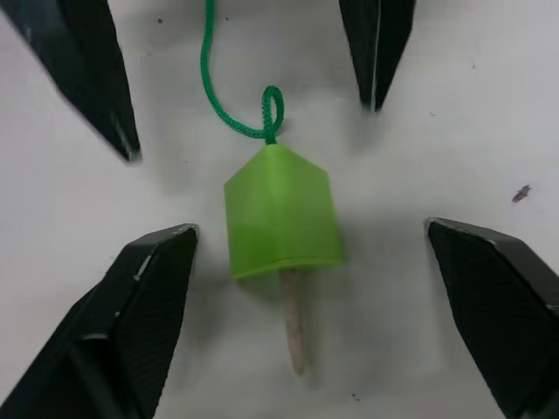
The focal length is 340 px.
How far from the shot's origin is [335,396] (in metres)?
0.09

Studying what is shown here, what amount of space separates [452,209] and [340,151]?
0.04 metres

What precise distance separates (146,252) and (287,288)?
0.139 ft

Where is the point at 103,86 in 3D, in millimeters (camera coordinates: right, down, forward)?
(-38, -26, 73)

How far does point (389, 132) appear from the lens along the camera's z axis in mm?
112

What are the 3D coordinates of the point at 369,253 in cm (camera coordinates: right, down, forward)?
(2.7, 1.4, 10.3)

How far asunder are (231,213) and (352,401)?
63mm

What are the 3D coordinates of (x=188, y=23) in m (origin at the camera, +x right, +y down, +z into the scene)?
(-0.033, -0.068, 0.125)

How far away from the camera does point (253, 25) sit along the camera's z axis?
0.12 m

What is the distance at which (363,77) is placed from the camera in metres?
0.09

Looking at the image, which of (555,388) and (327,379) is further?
(327,379)

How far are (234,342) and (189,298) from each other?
1.8 centimetres

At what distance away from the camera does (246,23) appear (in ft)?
0.41

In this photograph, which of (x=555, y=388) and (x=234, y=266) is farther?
(x=234, y=266)

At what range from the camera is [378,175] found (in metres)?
0.11

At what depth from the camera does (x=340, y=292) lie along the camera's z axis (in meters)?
0.10

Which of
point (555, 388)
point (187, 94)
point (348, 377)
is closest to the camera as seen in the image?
point (555, 388)

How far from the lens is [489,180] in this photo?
0.11m

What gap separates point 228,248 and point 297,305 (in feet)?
0.09

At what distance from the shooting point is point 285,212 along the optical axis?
0.09 meters

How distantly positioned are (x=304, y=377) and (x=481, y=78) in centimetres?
11.3

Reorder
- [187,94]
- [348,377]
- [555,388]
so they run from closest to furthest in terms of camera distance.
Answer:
[555,388], [348,377], [187,94]

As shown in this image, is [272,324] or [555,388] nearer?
[555,388]
